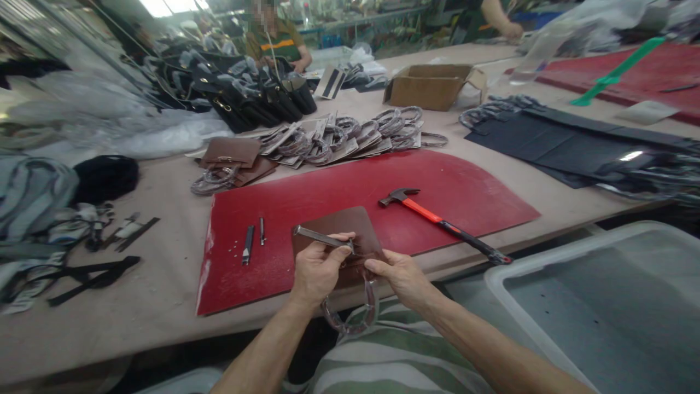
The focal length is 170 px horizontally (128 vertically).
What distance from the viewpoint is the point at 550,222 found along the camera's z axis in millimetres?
375

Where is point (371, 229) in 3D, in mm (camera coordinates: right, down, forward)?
(56, 81, 334)

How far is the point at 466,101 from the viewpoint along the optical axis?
2.543 feet

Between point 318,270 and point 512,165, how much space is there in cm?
61.3

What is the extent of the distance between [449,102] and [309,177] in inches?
27.13

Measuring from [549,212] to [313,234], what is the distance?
0.521 metres

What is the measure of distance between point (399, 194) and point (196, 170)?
2.289 feet

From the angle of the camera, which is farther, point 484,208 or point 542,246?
point 542,246

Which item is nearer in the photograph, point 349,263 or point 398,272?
point 398,272

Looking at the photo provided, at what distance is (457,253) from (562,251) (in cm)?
25.7

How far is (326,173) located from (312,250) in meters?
0.338

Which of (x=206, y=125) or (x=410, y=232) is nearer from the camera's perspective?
(x=410, y=232)

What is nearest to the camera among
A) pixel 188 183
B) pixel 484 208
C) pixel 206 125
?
pixel 484 208

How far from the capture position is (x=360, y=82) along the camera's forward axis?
1022 millimetres

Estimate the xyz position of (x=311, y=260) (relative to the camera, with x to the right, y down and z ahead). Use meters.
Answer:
(-0.045, 0.123, 0.255)

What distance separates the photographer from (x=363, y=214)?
0.353 m

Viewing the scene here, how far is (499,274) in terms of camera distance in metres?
0.361

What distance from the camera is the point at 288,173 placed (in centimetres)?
57.3

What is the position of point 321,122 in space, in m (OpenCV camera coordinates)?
(-0.074, -0.348, 0.606)

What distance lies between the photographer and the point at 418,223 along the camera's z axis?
0.389 m

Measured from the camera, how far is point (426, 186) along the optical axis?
0.449 meters

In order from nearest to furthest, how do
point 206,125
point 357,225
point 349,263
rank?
point 349,263
point 357,225
point 206,125

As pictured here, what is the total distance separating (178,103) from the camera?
0.781 meters
